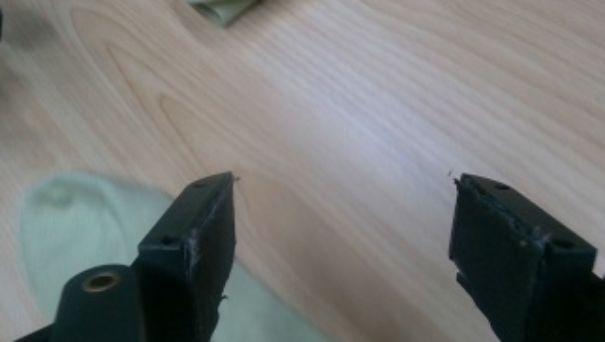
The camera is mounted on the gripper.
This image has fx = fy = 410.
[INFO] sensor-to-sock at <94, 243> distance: 17.0cm
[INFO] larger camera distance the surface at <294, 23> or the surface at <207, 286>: the surface at <294, 23>
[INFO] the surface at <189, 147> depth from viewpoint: 18.9cm
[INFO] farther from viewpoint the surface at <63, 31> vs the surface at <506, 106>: the surface at <63, 31>
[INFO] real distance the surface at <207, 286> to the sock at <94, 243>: 11.5cm
